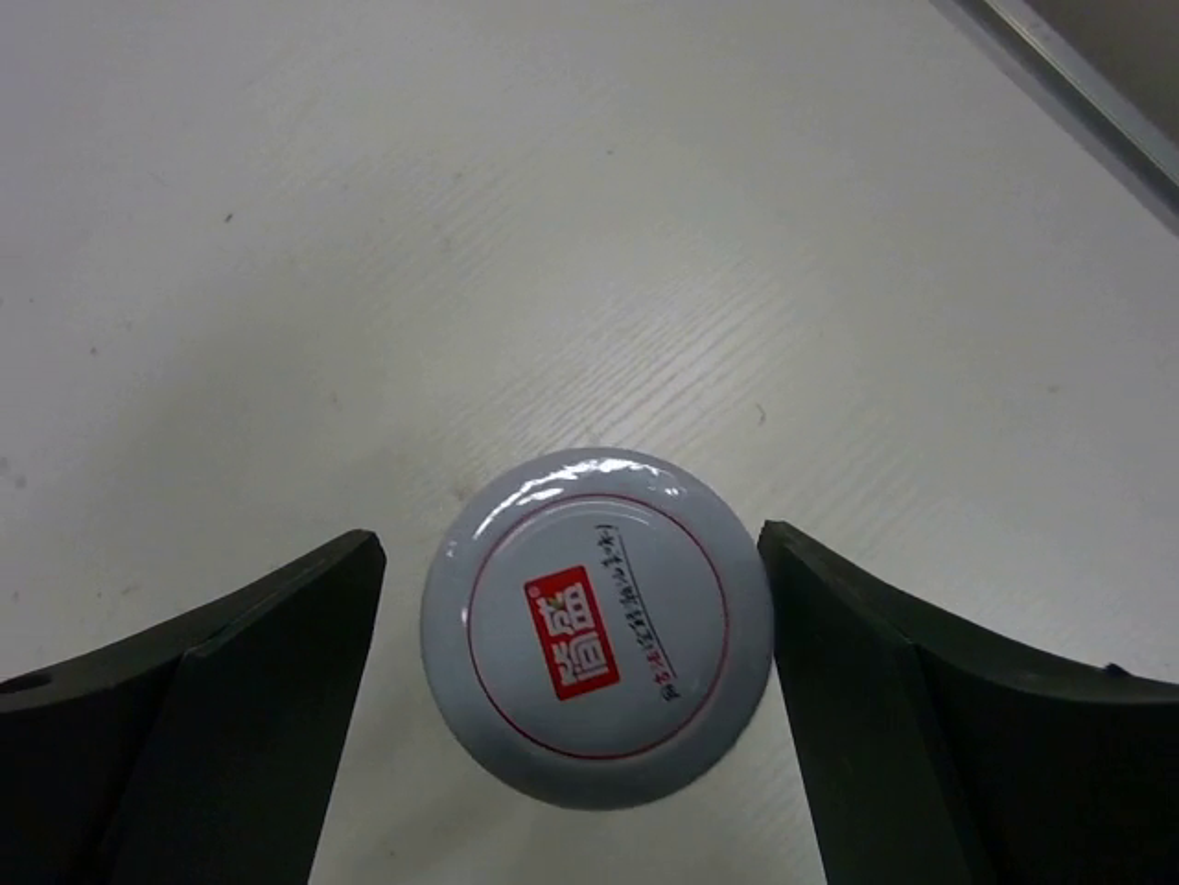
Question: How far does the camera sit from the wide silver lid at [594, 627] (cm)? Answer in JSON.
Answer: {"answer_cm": 12.3}

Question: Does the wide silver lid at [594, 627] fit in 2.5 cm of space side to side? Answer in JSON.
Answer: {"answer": false}

